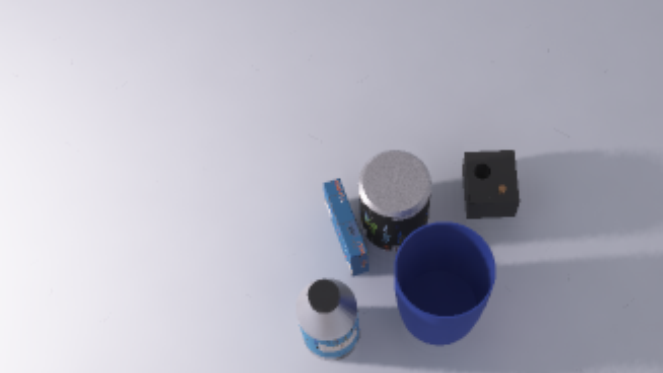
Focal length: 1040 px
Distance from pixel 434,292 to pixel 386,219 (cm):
12
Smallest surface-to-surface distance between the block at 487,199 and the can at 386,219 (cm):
4
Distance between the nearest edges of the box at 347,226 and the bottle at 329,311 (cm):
4
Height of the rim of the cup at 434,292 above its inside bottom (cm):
13
